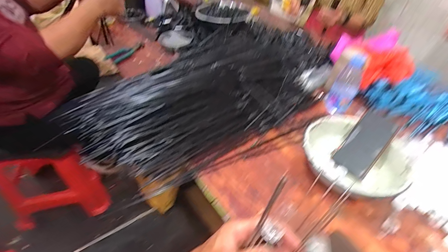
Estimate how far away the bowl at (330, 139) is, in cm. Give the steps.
Edge pixels: (305, 131), (409, 187)
Real size ≈ 26.4 cm
Apparent size = √((409 - 305)² + (187 - 131)²) = 118 px
Focal length ≈ 240 px
Depth = focal length × real size / apparent size = 240 × 26.4 / 118 = 53.7 cm
